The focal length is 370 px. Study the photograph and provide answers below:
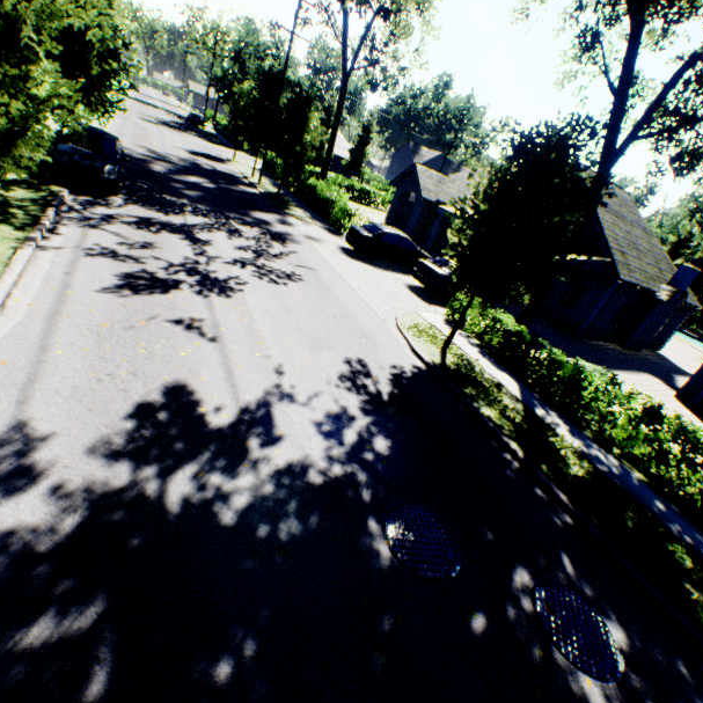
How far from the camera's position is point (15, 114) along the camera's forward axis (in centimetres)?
465

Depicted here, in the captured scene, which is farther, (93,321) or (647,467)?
(647,467)

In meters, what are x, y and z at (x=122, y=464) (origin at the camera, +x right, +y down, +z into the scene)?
(-2.73, 1.35, 4.42)

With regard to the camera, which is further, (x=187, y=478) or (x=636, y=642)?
(x=636, y=642)

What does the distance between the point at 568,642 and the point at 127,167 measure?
22229mm

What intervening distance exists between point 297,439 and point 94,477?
8.64 ft

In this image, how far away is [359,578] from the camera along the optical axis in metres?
4.28

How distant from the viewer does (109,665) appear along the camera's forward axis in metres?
2.94

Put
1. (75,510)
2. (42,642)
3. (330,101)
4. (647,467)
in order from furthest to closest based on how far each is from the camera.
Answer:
1. (330,101)
2. (647,467)
3. (75,510)
4. (42,642)

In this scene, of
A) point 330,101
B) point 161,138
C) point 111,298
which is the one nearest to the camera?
point 111,298

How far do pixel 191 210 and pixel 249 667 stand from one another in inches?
610

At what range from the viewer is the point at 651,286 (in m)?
19.8

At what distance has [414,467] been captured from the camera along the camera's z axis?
6.27m

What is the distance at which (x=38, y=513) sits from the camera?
3.67 meters

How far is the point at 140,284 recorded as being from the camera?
8318 millimetres

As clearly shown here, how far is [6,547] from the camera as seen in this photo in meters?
3.34

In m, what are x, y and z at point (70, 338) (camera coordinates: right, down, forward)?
(-4.55, -0.21, 5.96)

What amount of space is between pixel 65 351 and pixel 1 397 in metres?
1.22

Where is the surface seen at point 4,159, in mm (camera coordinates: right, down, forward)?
(-4968, -2753, 5223)

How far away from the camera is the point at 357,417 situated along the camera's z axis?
22.6 feet

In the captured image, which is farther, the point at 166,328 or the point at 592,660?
the point at 166,328

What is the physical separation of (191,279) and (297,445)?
592cm

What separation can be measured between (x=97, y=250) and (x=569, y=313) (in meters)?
21.2
